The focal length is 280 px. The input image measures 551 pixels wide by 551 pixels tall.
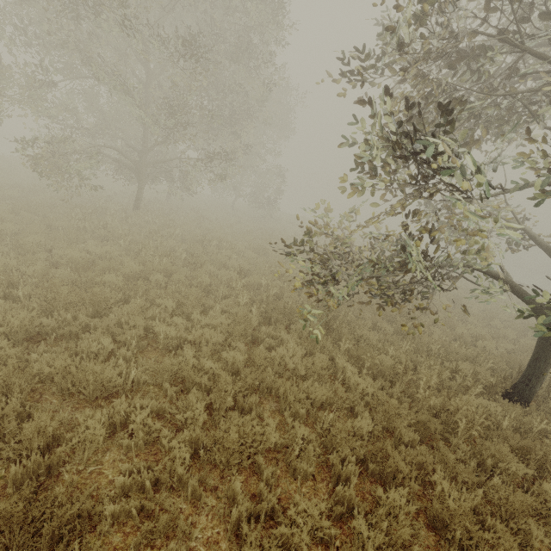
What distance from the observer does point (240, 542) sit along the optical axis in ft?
9.34

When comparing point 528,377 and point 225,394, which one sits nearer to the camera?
point 225,394

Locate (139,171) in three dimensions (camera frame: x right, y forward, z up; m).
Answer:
(-7.15, 14.44, 5.44)

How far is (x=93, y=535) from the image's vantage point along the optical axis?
278cm

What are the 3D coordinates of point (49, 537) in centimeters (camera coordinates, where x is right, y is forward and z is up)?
(-215, 262, -249)

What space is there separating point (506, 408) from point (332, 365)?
3.94 meters

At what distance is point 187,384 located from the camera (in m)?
4.84

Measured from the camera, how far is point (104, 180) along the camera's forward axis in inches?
923

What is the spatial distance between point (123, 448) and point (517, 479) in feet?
21.8

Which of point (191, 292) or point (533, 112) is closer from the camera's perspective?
point (533, 112)

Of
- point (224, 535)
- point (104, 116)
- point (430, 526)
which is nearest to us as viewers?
point (224, 535)

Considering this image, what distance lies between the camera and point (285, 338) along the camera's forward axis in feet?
22.6

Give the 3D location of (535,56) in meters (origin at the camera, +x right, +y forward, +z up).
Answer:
(4.24, 4.49, 3.57)

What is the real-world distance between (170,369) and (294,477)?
2.60 m

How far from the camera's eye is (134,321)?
19.4 feet

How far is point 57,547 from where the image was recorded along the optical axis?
2.68m

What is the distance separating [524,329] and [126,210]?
20.5 meters

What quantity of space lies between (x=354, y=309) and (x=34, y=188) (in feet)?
54.0

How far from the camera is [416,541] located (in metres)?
3.23

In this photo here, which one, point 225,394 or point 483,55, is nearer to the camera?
point 225,394

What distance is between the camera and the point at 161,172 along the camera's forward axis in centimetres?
1686

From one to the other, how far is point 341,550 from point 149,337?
491 cm

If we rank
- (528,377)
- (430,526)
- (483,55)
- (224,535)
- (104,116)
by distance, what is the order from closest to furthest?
(224,535), (430,526), (483,55), (528,377), (104,116)
